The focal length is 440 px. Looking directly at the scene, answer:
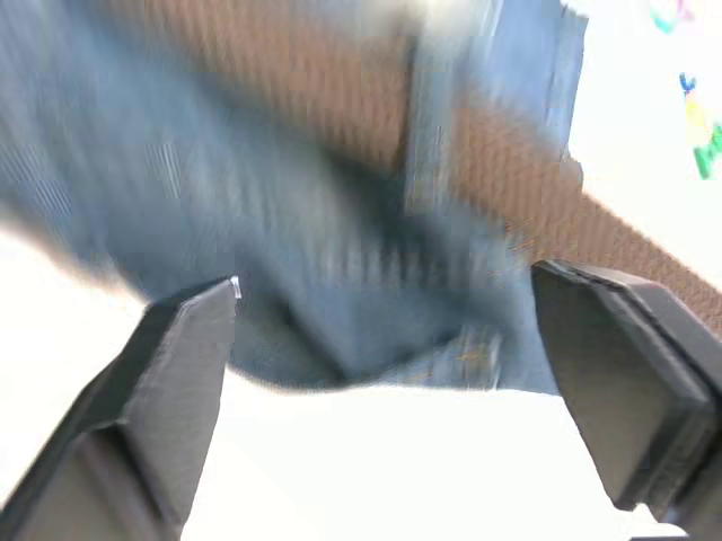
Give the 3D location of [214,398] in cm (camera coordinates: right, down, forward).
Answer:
(-3.0, 2.7, 9.0)

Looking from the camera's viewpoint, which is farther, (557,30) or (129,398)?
(557,30)

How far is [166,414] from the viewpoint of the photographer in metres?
0.07

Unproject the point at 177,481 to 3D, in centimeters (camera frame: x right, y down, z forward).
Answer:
(-2.9, 3.4, 6.9)

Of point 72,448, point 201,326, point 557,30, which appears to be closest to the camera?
point 72,448

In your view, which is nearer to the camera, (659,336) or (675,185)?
(659,336)

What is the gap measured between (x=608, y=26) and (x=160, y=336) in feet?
1.21

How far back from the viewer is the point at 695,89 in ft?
1.21

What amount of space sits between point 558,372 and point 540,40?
236mm

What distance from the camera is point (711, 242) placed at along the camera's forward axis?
31.3 centimetres

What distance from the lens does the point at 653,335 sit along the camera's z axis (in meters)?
0.07

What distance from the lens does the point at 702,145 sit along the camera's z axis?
0.35m

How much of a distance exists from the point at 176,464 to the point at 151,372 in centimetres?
1.7

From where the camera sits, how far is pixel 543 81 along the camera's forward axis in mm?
245

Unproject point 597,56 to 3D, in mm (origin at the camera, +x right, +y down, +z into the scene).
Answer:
(159, -139, 292)

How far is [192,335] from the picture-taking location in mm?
76

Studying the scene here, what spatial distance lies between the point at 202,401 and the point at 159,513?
1.9 centimetres

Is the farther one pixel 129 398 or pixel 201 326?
pixel 201 326

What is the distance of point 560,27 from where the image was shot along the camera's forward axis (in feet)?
0.89

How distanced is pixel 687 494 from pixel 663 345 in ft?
0.07

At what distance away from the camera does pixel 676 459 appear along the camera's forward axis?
0.06m

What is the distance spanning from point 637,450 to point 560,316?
2.8 cm

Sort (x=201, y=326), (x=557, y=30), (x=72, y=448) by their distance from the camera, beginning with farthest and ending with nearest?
1. (x=557, y=30)
2. (x=201, y=326)
3. (x=72, y=448)
